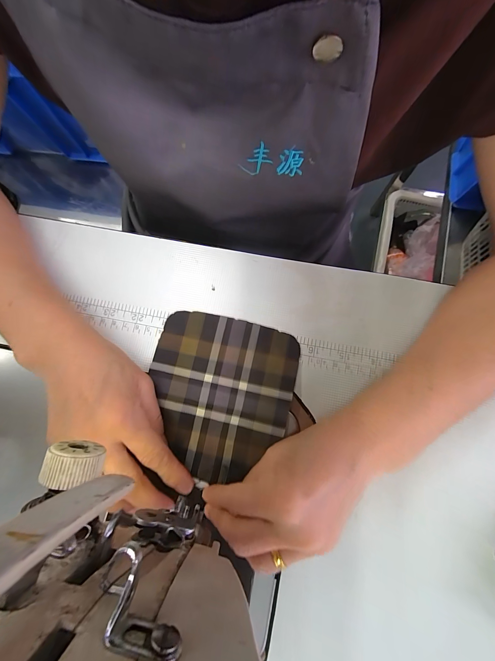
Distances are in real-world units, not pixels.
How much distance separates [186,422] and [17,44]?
0.281m

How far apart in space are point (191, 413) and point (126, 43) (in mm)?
234

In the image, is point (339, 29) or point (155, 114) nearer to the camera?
point (339, 29)

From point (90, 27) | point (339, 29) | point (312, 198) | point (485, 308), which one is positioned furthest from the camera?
point (312, 198)

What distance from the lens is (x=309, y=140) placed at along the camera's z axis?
17.6cm

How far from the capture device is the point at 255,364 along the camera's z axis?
0.230 metres

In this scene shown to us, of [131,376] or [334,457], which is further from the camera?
[131,376]

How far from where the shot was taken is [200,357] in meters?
0.233

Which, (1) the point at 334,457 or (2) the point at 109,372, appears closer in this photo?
(1) the point at 334,457

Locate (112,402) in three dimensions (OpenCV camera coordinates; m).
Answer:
(-0.086, 0.046, 0.178)

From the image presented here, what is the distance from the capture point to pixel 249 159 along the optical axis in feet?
0.634

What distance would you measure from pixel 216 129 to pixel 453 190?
1.725 ft

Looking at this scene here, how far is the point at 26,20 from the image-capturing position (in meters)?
0.159

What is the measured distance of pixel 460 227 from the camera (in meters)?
0.494

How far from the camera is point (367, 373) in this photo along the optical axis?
0.743 ft

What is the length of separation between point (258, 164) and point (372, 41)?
8.2 centimetres

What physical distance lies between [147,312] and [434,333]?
0.735 feet

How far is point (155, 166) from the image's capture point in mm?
215

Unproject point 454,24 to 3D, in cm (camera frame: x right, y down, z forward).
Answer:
(9.6, -14.2, 13.0)

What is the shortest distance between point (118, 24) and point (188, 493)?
28.4cm

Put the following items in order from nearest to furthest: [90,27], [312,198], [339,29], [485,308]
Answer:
[339,29] < [90,27] < [485,308] < [312,198]

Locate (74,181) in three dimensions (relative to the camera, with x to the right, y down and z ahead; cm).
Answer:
(-34.9, -30.2, 56.5)

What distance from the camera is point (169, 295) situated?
9.61 inches
